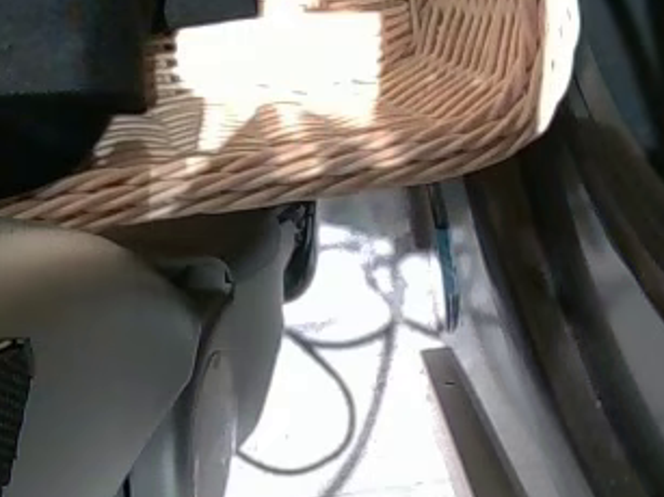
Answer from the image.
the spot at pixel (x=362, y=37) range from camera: 28 cm.
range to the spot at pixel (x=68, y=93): 25 cm.
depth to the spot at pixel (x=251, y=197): 23 cm.
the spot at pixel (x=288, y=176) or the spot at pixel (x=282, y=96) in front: The spot at pixel (x=288, y=176).
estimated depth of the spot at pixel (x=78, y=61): 25 cm.
